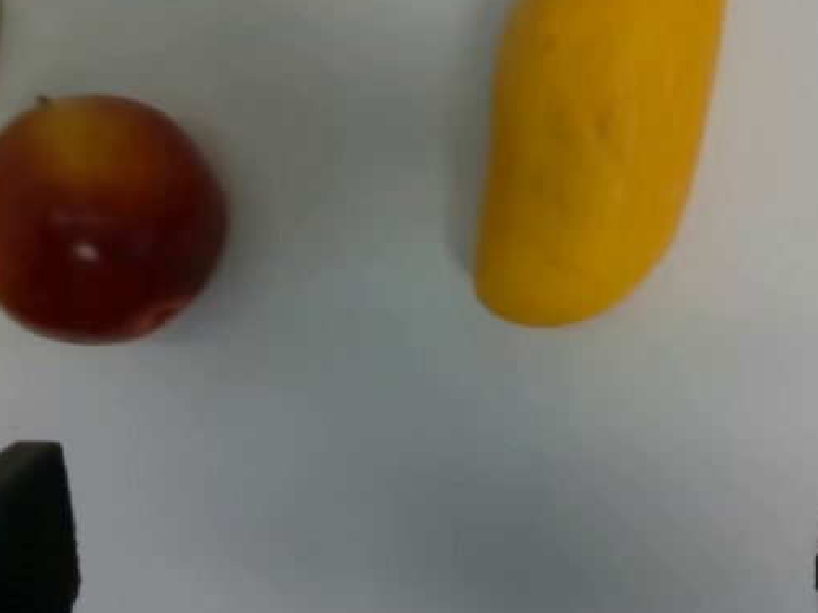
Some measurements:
Determine how far the end effector tips are from the yellow-orange mango near (600, 114). Measure in m.
0.159 metres
sideways move needed to align with the red apple near (95, 217)? Measure in m.
Left: 0.092 metres
Say the depth of the red apple near (95, 217). Measure in m.
0.265 metres
